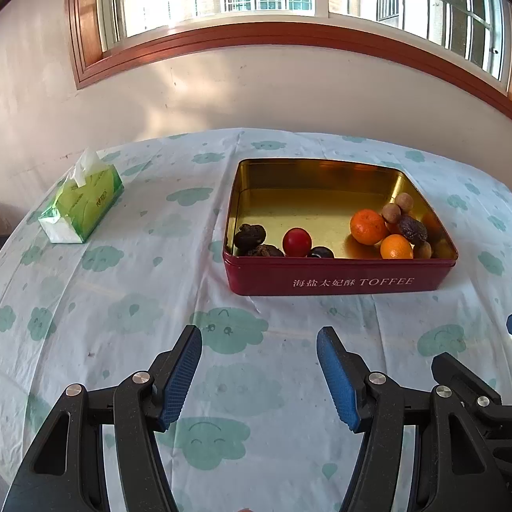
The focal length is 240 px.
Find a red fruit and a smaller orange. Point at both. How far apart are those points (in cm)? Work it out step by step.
Red fruit: pixel (297, 240), depth ~ 23.2 cm
Smaller orange: pixel (395, 246), depth ~ 22.2 cm
Gap across the image ~ 10.4 cm
Depth gap = 23.2 - 22.2 = 1.0 cm
Straight-line distance = sqrt(gap across the image**2 + depth gap**2) = sqrt(10.4**2 + 1.0**2) = 10.4 cm
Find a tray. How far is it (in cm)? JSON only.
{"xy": [279, 194], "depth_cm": 32.3}
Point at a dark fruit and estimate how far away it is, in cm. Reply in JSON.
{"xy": [249, 237], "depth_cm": 23.4}
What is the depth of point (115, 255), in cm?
26.4
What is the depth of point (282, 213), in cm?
29.9
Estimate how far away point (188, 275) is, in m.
0.241
